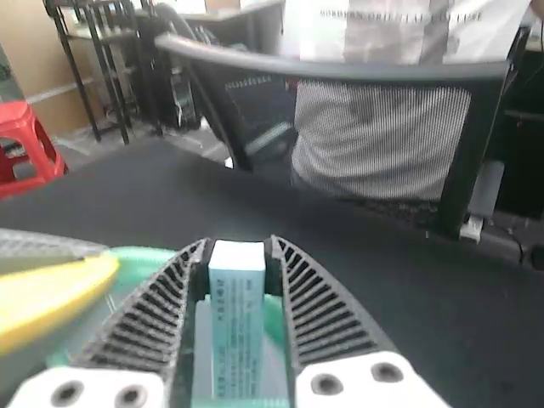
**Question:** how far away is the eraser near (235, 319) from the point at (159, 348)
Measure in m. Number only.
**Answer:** 0.046

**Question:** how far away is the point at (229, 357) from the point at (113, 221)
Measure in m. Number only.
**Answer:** 0.409

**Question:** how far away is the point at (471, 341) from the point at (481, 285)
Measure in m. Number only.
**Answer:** 0.074

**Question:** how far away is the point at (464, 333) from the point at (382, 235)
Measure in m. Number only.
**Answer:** 0.144

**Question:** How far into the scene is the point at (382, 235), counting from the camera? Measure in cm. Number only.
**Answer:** 46.0

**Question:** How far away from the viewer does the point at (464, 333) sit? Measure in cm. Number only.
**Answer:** 34.9

